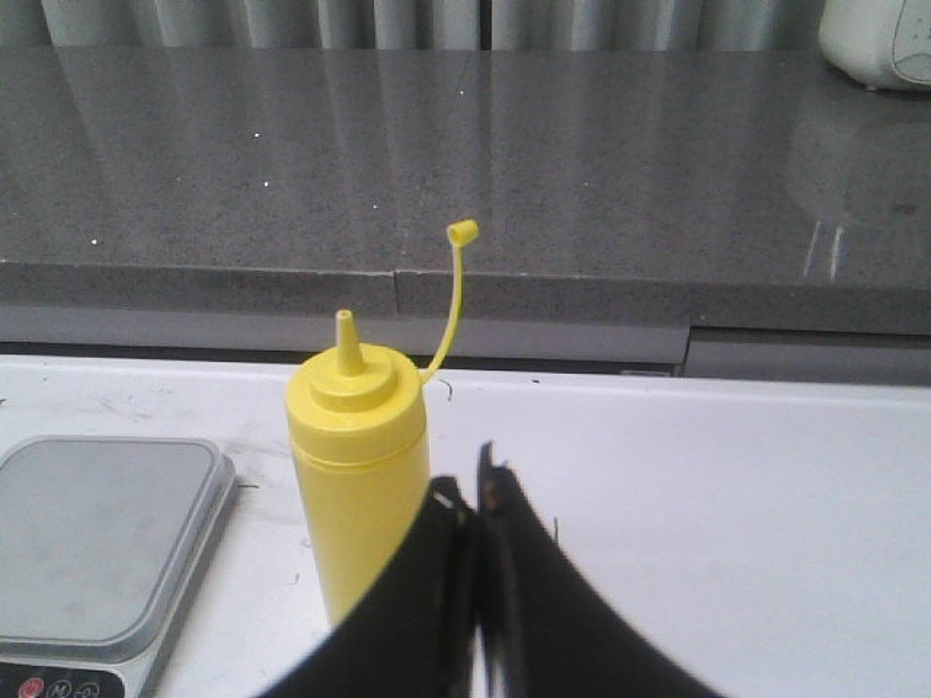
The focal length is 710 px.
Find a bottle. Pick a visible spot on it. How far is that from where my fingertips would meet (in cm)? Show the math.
Where the fingertips would meet: pixel (479, 528), depth: about 11.7 cm
Bottle: pixel (354, 399), depth: about 29.6 cm
Forward = object depth - fingertip depth = 29.6 - 11.7 = 17.9 cm
Right of the fingertips: about -4.7 cm
Down from the fingertips: about -0.4 cm
Total distance = sqrt(forward^2 + right^2 + down^2) = sqrt(17.9^2 + (-4.7)^2 + (-0.4)^2) = 18.5 cm
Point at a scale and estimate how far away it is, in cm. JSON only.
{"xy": [111, 522], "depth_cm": 41.3}
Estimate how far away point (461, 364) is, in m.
0.587
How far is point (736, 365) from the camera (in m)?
0.563
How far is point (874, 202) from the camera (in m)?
0.604
